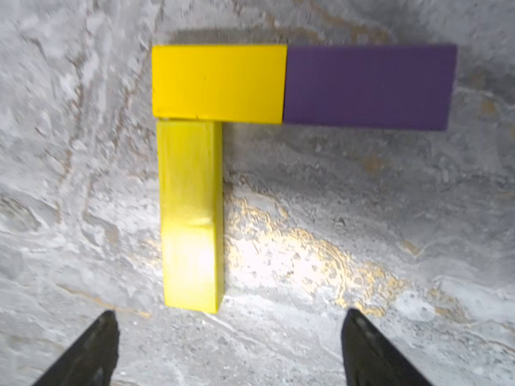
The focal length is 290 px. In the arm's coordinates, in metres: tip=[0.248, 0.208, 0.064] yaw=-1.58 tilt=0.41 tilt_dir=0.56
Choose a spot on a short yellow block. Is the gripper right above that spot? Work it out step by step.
Short yellow block: pixel (217, 82)
Spot straight below the gripper: (261, 251)
Error right in the picture ≈ -0.018 m
Error up in the picture ≈ 0.079 m
Picture right, in the arm's axes = (cos(yaw), sin(yaw)) = (cos(-1.58), sin(-1.58)) = (-0.009, -1.000)
Picture up, in the arm's axes = (-sin(yaw), cos(yaw)) = (1.000, -0.009)
Move = error right · picture right + error up · picture up = -0.018 · (-0.009, -1.000) + 0.079 · (1.000, -0.009) = (0.079, 0.017) m
New position = tip + move = (0.248, 0.208) + (0.079, 0.017) = (0.327, 0.225) m
Length of the move = √(0.079² + 0.017²) = 0.081 m
Lined up (within 0.02 m)? 0.081 ≥ 0.02, so no
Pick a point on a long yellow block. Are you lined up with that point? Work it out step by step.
Long yellow block: pixel (190, 218)
Spot straight below the gripper: (261, 251)
Error right in the picture ≈ -0.032 m
Error up in the picture ≈ 0.019 m
Picture right, in the arm's axes = (cos(yaw), sin(yaw)) = (cos(-1.58), sin(-1.58)) = (-0.009, -1.000)
Picture up, in the arm's axes = (-sin(yaw), cos(yaw)) = (1.000, -0.009)
Move = error right · picture right + error up · picture up = -0.032 · (-0.009, -1.000) + 0.019 · (1.000, -0.009) = (0.019, 0.032) m
New position = tip + move = (0.248, 0.208) + (0.019, 0.032) = (0.267, 0.240) m
Length of the move = √(0.019² + 0.032²) = 0.037 m
Lined up (within 0.02 m)? 0.037 ≥ 0.02, so no
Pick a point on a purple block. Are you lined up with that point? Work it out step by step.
Purple block: pixel (368, 86)
Spot straight below the gripper: (261, 251)
Error right in the picture ≈ 0.044 m
Error up in the picture ≈ 0.075 m
Picture right, in the arm's axes = (cos(yaw), sin(yaw)) = (cos(-1.58), sin(-1.58)) = (-0.009, -1.000)
Picture up, in the arm's axes = (-sin(yaw), cos(yaw)) = (1.000, -0.009)
Move = error right · picture right + error up · picture up = 0.044 · (-0.009, -1.000) + 0.075 · (1.000, -0.009) = (0.075, -0.045) m
New position = tip + move = (0.248, 0.208) + (0.075, -0.045) = (0.323, 0.163) m
Length of the move = √(0.075² + (-0.045)²) = 0.087 m
Lined up (within 0.02 m)? 0.087 ≥ 0.02, so no
